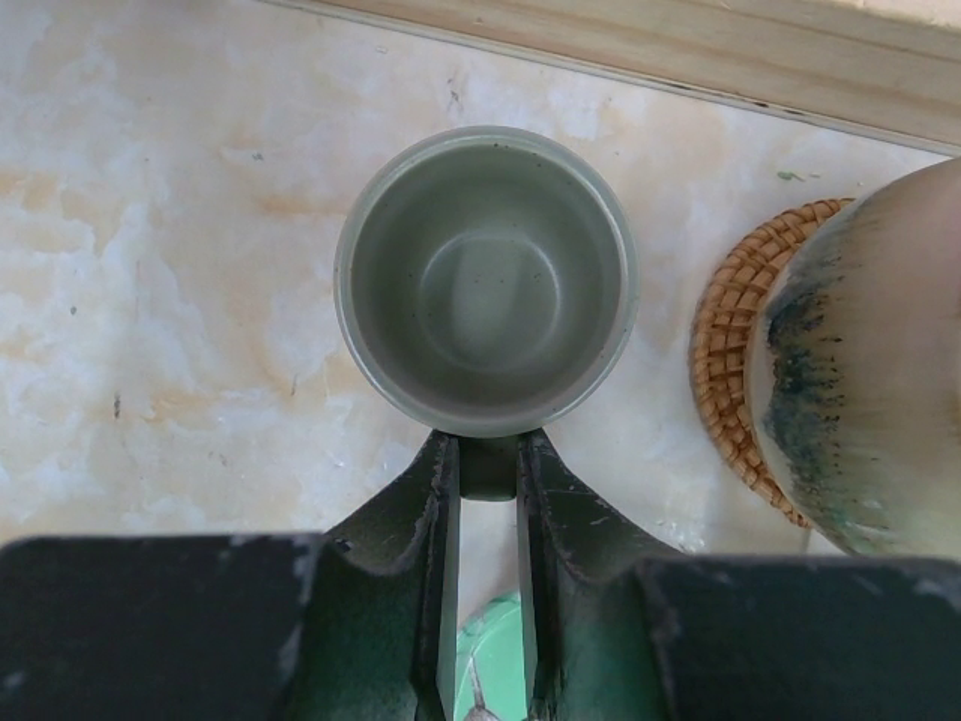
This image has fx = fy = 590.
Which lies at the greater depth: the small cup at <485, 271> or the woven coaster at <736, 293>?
woven coaster
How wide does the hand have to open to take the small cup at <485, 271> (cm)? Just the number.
6.1
